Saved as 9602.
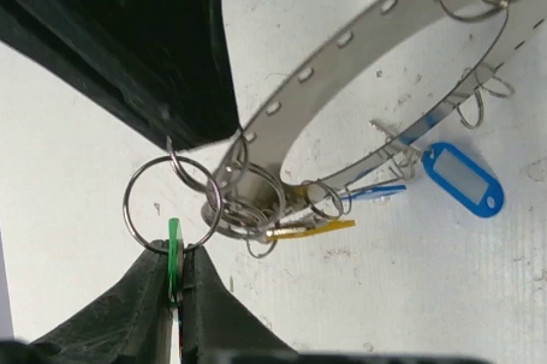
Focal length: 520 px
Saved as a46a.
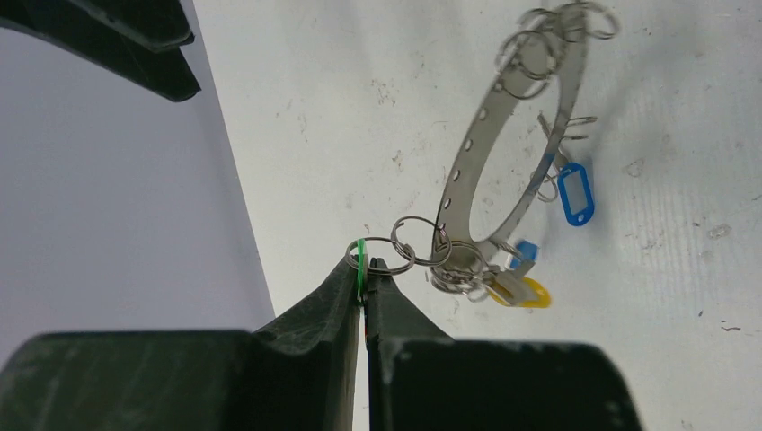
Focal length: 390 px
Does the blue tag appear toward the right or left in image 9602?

right

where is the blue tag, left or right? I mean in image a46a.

right

